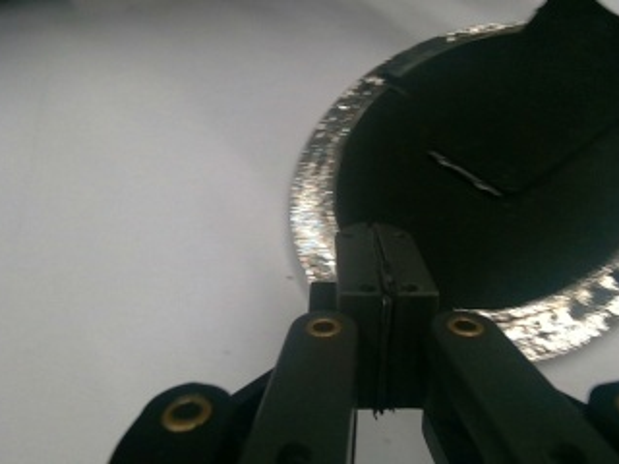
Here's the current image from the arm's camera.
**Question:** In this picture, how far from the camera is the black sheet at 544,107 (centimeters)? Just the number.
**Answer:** 15.5

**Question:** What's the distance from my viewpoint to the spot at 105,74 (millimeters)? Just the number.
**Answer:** 190

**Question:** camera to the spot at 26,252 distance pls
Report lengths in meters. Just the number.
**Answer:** 0.141

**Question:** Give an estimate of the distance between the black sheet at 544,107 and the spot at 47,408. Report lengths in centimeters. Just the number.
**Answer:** 18.9

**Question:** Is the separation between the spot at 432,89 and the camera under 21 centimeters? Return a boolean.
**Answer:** true

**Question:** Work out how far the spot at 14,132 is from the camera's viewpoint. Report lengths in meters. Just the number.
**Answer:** 0.172

